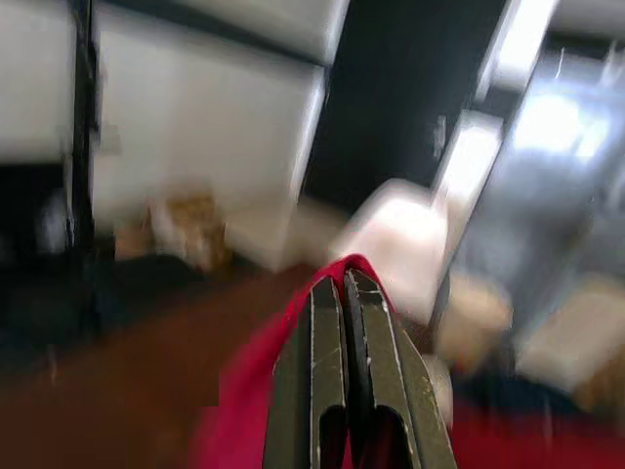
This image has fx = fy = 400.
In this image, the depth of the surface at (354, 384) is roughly 72 mm.
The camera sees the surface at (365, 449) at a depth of 66 mm.
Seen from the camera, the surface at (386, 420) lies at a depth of 64 mm.
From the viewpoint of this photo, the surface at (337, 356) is 73 mm away.
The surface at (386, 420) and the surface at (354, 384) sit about 10 mm from each other.
